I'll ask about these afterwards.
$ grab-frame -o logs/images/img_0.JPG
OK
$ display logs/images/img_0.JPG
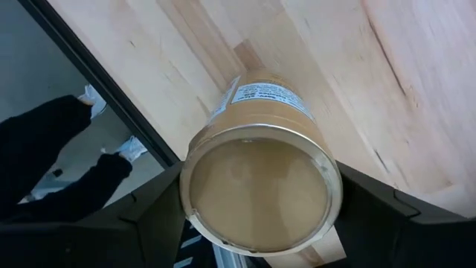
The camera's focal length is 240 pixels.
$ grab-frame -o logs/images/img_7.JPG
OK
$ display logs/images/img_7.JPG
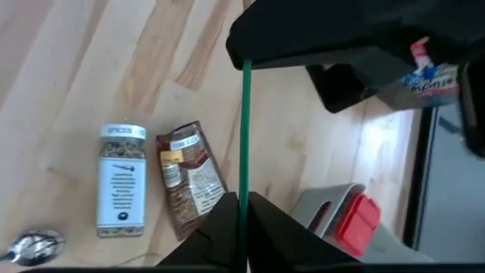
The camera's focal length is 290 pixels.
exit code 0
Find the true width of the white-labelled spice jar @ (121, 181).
42 millimeters

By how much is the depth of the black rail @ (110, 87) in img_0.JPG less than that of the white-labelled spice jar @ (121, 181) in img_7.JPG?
65 millimeters

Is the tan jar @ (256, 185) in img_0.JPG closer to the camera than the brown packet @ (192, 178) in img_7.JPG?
Yes

